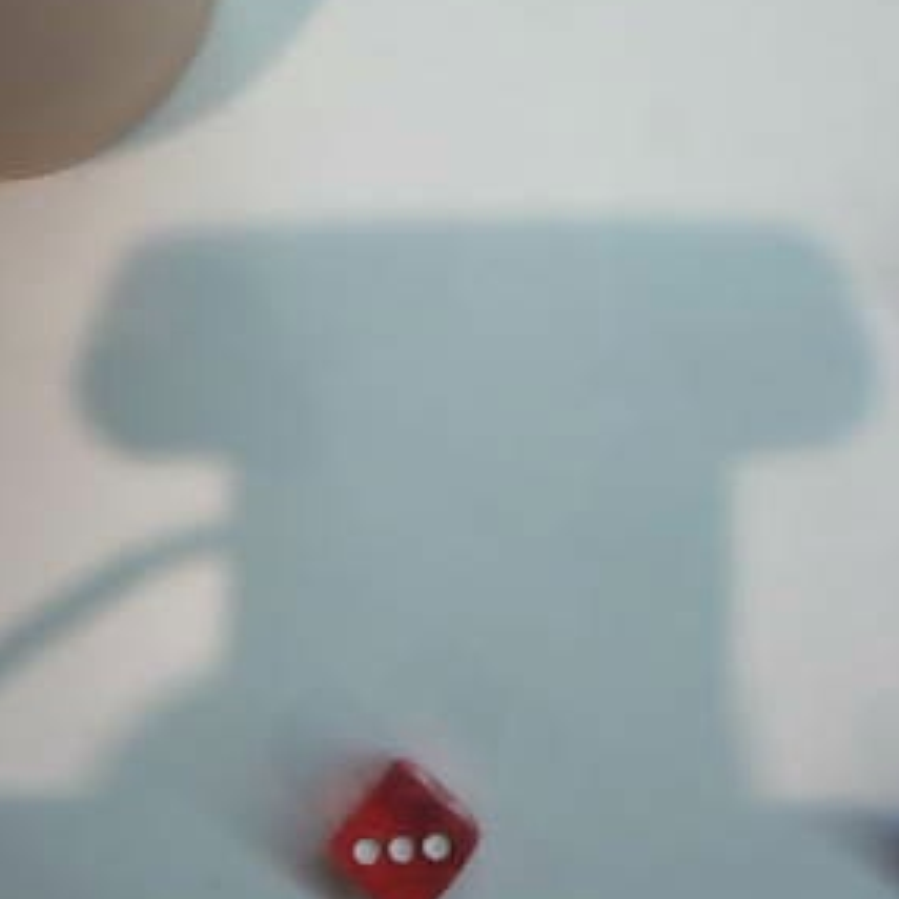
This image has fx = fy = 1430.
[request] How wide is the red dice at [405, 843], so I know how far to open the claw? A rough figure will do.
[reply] It's about 12 mm across.
